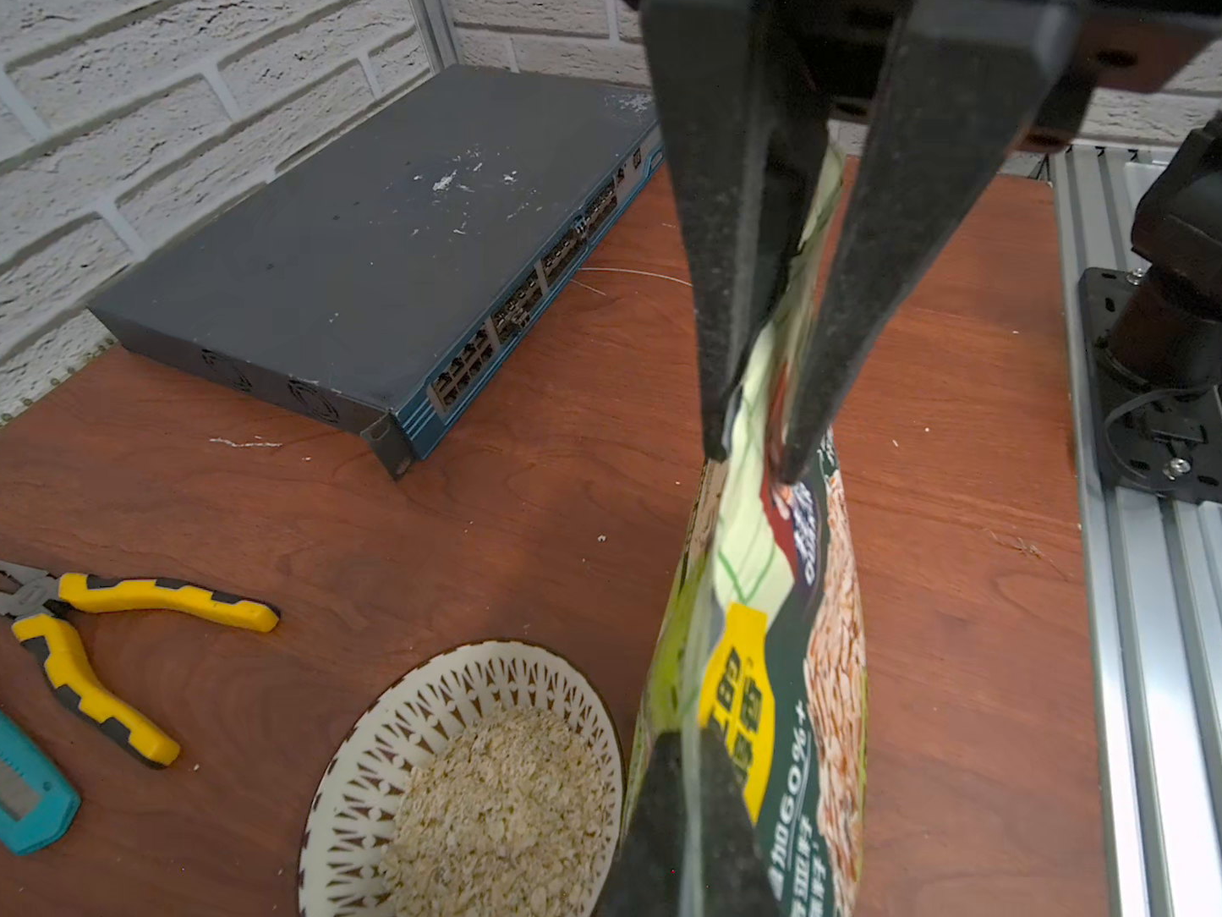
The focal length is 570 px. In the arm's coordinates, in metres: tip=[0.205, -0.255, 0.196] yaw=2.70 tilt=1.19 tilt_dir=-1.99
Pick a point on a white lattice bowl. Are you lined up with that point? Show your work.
White lattice bowl: pixel (482, 678)
Where the gripper would land if lowered vertically: (693, 747)
Gap right in the picture ~ -0.102 m
Gap up in the picture ~ 0.064 m
Picture right, in the arm's axes = (cos(yaw), sin(yaw)) = (cos(2.70), sin(2.70)) = (-0.904, 0.427)
Picture up, in the arm's axes = (-sin(yaw), cos(yaw)) = (-0.427, -0.904)
Move = gap right * picture right + gap up * picture up = -0.102 * (-0.904, 0.427) + 0.064 * (-0.427, -0.904) = (0.065, -0.101) m
Target = tip + move = (0.205, -0.255) + (0.065, -0.101) = (0.270, -0.356) m
Length of the move = sqrt(0.065**2 + (-0.101)**2) = 0.120 m
Lined up (within 0.02 m)? 0.120 >= 0.02, so no
